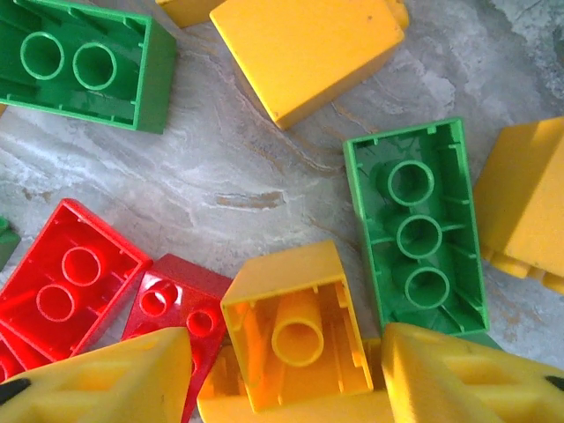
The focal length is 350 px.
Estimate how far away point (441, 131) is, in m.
0.102
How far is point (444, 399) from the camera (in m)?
0.061
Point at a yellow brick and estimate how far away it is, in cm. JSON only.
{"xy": [302, 52], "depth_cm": 8.5}
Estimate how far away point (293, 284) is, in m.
0.088
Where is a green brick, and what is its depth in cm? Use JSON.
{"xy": [408, 175], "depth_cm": 11.4}
